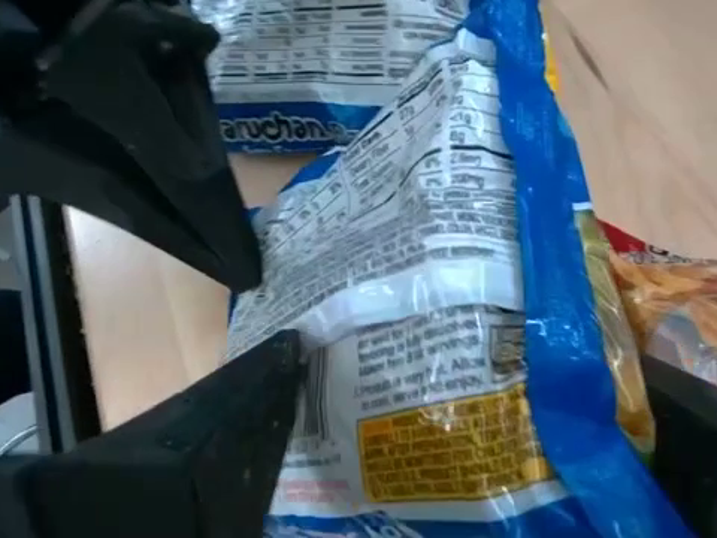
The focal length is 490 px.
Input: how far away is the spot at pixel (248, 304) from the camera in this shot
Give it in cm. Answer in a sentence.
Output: Seen from the camera, the spot at pixel (248, 304) lies at a depth of 14.2 cm.
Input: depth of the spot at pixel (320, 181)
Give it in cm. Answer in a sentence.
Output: The spot at pixel (320, 181) is at a depth of 13.3 cm.
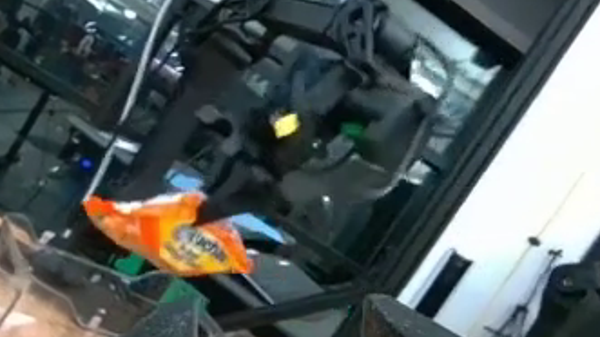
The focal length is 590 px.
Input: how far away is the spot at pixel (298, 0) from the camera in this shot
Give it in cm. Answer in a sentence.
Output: Seen from the camera, the spot at pixel (298, 0) lies at a depth of 68.8 cm.
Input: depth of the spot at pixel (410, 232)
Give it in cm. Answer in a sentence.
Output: The spot at pixel (410, 232) is at a depth of 80.9 cm.
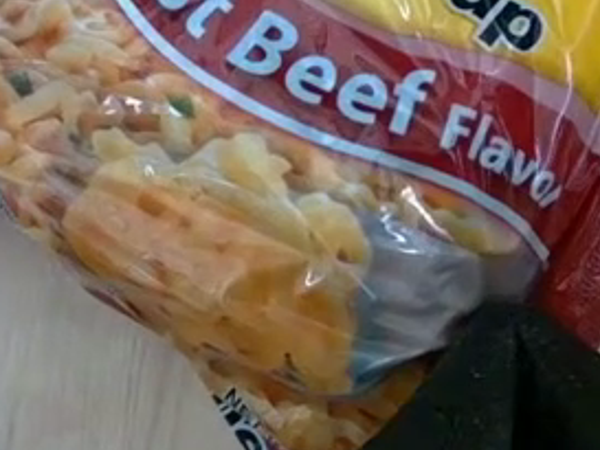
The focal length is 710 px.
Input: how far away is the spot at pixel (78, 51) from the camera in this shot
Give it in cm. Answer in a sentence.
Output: Seen from the camera, the spot at pixel (78, 51) lies at a depth of 9.5 cm.
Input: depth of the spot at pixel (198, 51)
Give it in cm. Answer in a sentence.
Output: The spot at pixel (198, 51) is at a depth of 9.1 cm.
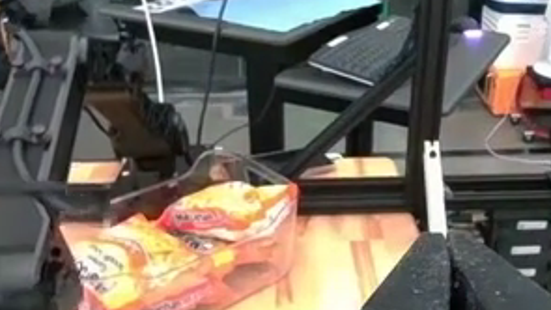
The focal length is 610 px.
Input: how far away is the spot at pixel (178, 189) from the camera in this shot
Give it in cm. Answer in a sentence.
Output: Seen from the camera, the spot at pixel (178, 189) lies at a depth of 79.0 cm.
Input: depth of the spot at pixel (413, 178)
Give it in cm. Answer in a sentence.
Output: The spot at pixel (413, 178) is at a depth of 83.3 cm.
